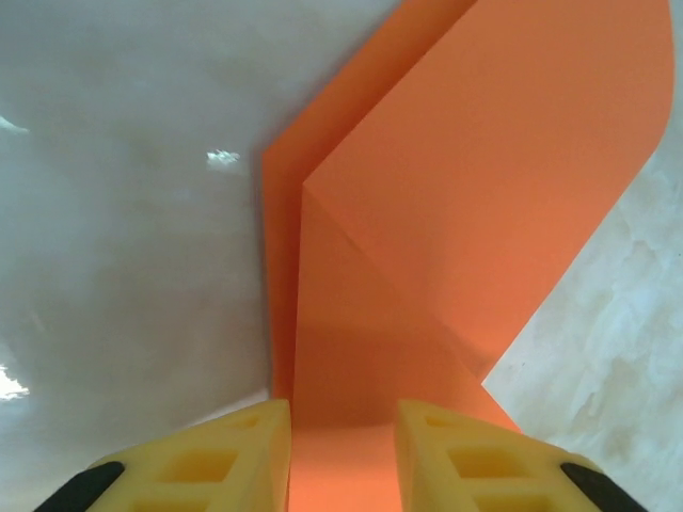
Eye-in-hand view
Measured in 3D, the distance from point x=64, y=217 to the orange paper at x=480, y=192 is 9.1 centimetres.
Measured from the camera, the orange paper at x=480, y=192 is 10.7 centimetres away.
Looking at point x=437, y=380 and point x=64, y=217, the one further back is point x=437, y=380.
The estimated depth of point x=167, y=197 from the camera is 7.9 centimetres.
Between point x=628, y=31 and point x=167, y=197, the distance is 12.7 centimetres.
The camera sees point x=180, y=195 at a depth of 8.0 centimetres.
